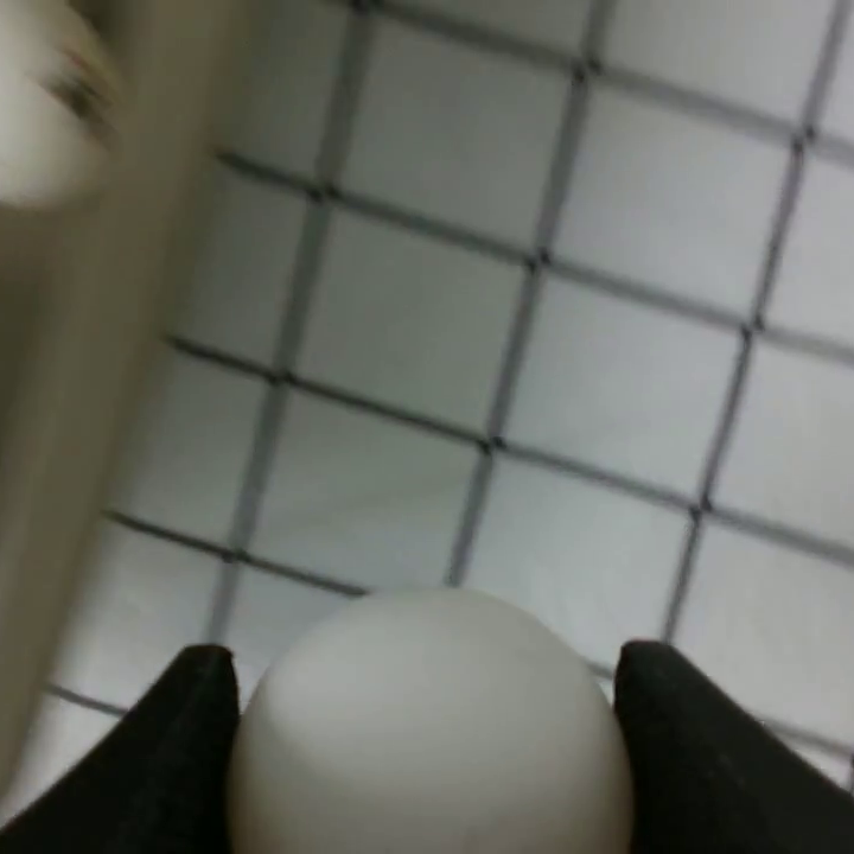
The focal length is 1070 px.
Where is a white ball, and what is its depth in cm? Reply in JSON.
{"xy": [431, 743], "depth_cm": 9.5}
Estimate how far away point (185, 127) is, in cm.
14.4
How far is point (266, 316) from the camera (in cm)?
23.4
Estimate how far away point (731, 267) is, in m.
0.232
